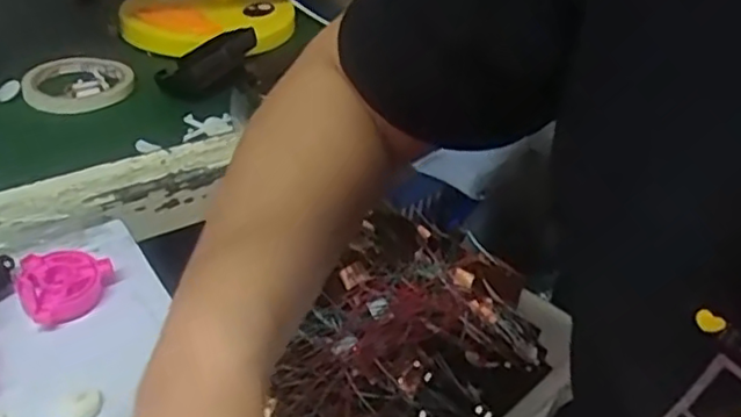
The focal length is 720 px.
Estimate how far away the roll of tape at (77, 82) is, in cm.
68.3
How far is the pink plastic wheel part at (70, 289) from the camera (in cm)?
43.6
